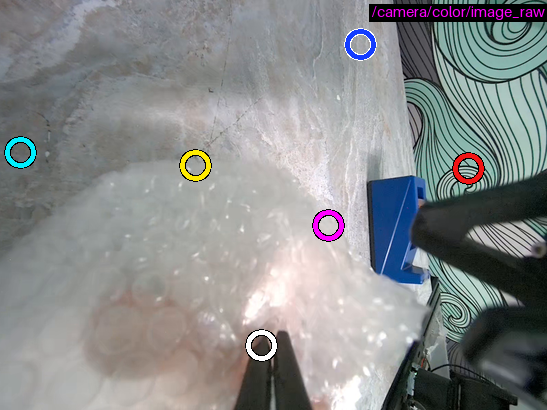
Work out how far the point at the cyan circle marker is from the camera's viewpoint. 111 mm
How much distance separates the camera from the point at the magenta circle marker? 278 mm
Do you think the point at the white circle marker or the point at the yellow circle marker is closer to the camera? The point at the white circle marker
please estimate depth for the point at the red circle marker 545 mm
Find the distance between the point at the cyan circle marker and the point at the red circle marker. 727 mm
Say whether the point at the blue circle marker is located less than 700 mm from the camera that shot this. Yes
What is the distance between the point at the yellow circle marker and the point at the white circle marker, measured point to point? 128 mm
